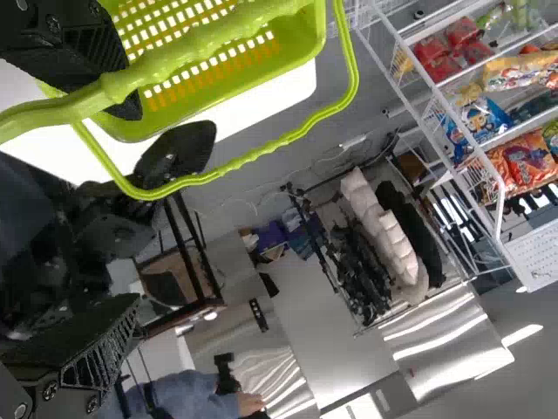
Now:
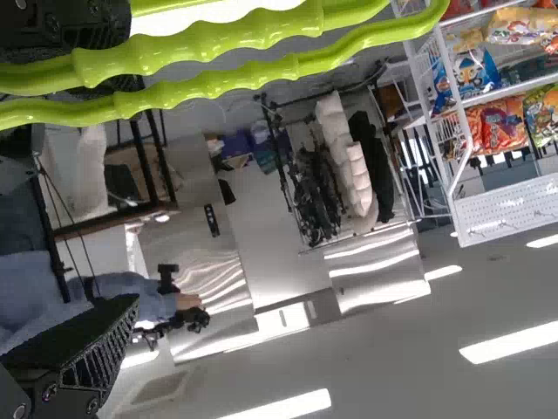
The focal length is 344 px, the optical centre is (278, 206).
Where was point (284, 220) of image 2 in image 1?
[332, 304]
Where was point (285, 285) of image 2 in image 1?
[348, 376]
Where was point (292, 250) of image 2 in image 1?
[347, 334]
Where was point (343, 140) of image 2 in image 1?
[374, 211]
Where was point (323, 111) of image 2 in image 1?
[348, 187]
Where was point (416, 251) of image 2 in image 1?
[484, 316]
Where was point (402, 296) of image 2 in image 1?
[482, 369]
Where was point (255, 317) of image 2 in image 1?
[322, 417]
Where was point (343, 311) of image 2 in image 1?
[418, 397]
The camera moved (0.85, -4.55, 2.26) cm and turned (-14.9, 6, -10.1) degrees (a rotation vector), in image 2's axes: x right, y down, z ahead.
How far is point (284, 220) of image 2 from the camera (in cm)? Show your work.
Same point in image 1: (332, 304)
Lens distortion: small
With the camera's turn undone = (332, 304) rotated by (14.9, -6, 10.1) degrees = (285, 216)
Parallax in y = 216 - 220 = -4 px, too small to triangulate
Depth by eye ≈ 510.3 cm
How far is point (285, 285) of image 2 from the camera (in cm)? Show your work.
Same point in image 1: (348, 376)
Lens distortion: small
With the camera's turn undone = (348, 376) rotated by (14.9, -6, 10.1) degrees = (286, 280)
Parallax in y = 280 - 285 = -5 px, too small to triangulate
Depth by eye ≈ 513.9 cm
